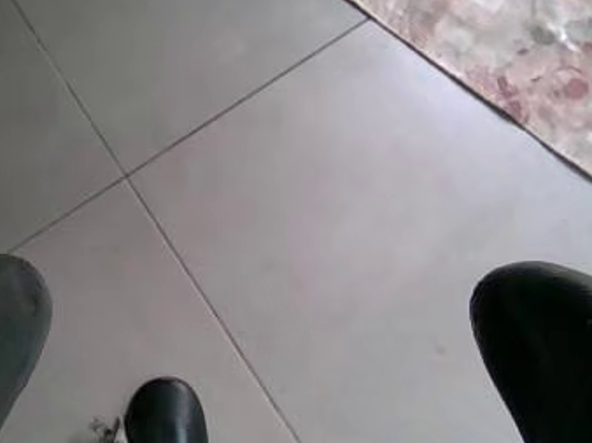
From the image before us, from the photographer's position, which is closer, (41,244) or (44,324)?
(44,324)

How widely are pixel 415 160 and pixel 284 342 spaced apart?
211 mm

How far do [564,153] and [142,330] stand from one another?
0.428 m

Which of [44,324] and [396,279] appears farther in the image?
[396,279]

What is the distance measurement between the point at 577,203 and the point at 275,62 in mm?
310

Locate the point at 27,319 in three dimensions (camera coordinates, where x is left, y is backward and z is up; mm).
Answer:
(37, -93, -13)

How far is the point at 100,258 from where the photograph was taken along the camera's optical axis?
660 millimetres

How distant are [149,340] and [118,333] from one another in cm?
3.1

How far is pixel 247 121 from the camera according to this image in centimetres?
68.0

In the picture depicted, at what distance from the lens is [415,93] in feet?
2.270

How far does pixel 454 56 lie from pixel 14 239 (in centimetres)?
46.0

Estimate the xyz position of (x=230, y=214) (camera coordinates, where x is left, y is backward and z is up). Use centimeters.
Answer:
(6.3, -66.9, 0.7)

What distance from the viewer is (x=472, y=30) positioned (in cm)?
70.3

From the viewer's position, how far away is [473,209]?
2.237ft

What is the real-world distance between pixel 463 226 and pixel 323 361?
0.180m

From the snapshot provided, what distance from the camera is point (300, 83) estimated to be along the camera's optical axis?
68.7cm

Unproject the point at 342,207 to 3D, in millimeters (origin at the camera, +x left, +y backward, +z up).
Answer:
(-42, -675, 13)

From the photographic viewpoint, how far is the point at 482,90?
696 millimetres

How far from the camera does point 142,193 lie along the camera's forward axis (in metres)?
0.669

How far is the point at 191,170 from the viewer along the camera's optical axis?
0.672 meters

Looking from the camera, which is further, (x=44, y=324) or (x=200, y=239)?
(x=200, y=239)
